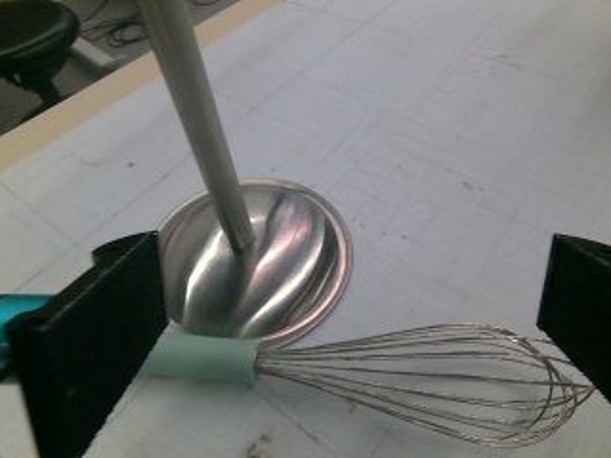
What depth would a depth sensor at the camera report for the whisk at [403, 376]? (in centimeters) Number only.
23.4
Tell me the distance from the camera to the surface at [27, 270]. (in centimeters) Number only.
29.6
30cm: is the surface at [568, 20] farther than that from the camera? Return a boolean.
True
distance camera the surface at [493, 168]
(in centimeters) Number only.
33.3
The surface at [543, 218] vs the surface at [327, 334]: is the first one nearer the camera? Return a boolean.
False
How far back from the lens is the surface at [377, 92]? (in centimeters) Number only.
40.9
How far away does the surface at [470, 275] sit from the point where this was shot? (in centimeters) Number only.
27.1
Say how far the whisk at [403, 376] is from the surface at [493, 168]. (in centimeters) Number only.
19.2
